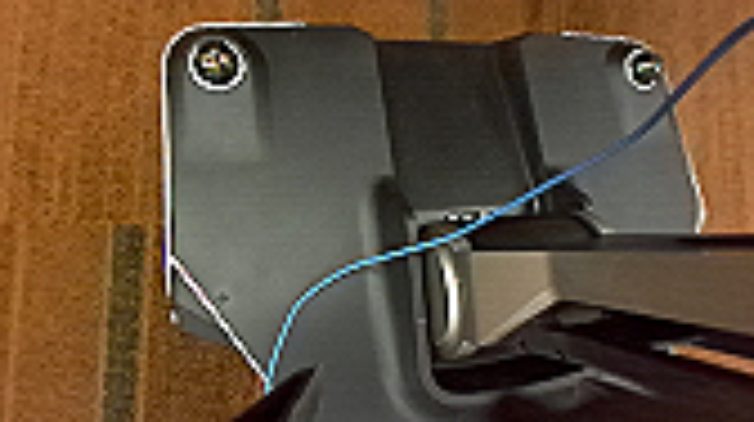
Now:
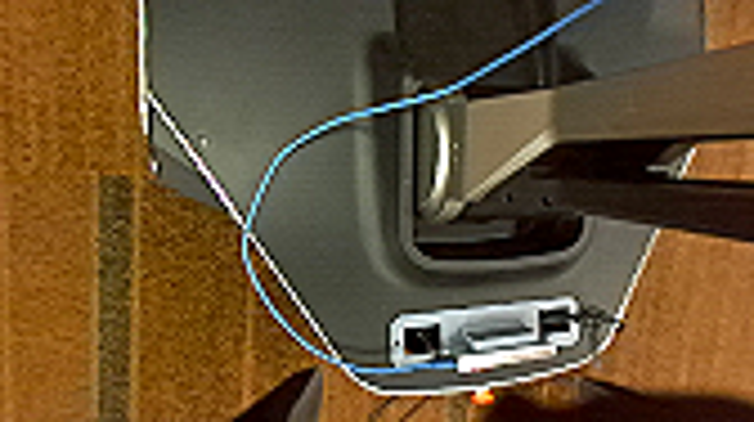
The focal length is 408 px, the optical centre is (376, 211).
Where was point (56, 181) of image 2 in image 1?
[73, 233]
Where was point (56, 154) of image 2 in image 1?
[74, 207]
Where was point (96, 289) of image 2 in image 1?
[104, 340]
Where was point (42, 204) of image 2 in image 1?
[58, 256]
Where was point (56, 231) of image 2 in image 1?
[69, 281]
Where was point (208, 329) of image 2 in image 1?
[217, 381]
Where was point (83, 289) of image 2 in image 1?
[91, 341]
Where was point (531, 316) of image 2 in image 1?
hidden
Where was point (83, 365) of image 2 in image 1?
out of view
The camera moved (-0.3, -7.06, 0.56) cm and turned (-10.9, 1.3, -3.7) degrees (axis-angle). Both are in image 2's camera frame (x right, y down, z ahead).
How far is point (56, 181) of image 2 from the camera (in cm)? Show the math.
In image 1: (73, 233)
Lens distortion: small
With the camera's turn undone = (73, 233) rotated by (10.9, -1.3, 3.7) degrees = (56, 134)
Parallax in y = 134 - 181 = -47 px
Pixels from centre = 134 - 211 = -77 px
Depth = (focal length * move down - pixels from centre * move ahead) / parallax = (408 * (-7.06) - (-77) * 0.56) / (-47) = (-2880.48 - (-43.12)) / (-47) = -2837.36 / (-47) = 60.4 cm
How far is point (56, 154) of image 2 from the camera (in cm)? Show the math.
In image 1: (74, 207)
Lens distortion: small
With the camera's turn undone = (74, 207) rotated by (10.9, -1.3, 3.7) degrees = (55, 107)
Parallax in y = 107 - 154 = -47 px
Pixels from centre = 107 - 211 = -104 px
Depth = (focal length * move down - pixels from centre * move ahead) / parallax = (408 * (-7.06) - (-104) * 0.56) / (-47) = (-2880.48 - (-58.24)) / (-47) = -2822.24 / (-47) = 60.0 cm
